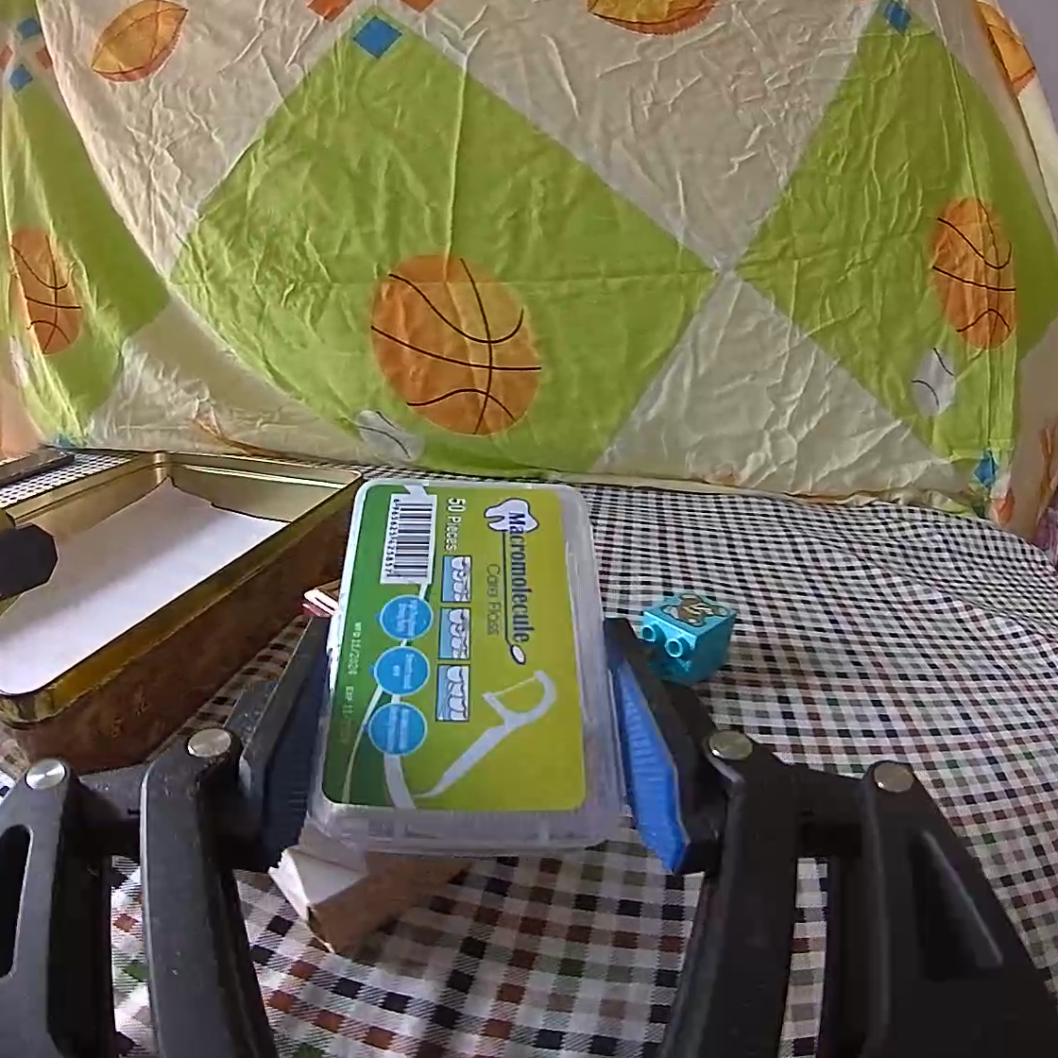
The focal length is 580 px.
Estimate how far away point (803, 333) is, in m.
0.45
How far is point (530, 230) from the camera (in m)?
0.47
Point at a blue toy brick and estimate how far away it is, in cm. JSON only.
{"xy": [687, 629], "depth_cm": 23.9}
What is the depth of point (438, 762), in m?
0.09
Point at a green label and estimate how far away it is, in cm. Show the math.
Pixel: (456, 689)
Opposite edges: (339, 646), (576, 648)
Span in the image = sqrt((576 - 339)**2 + (648 - 646)**2) = 237 px
Actual span ~ 4.2 cm
Depth = focal length * actual span / span in the image = 580 * 4.2 / 237 = 10.3 cm
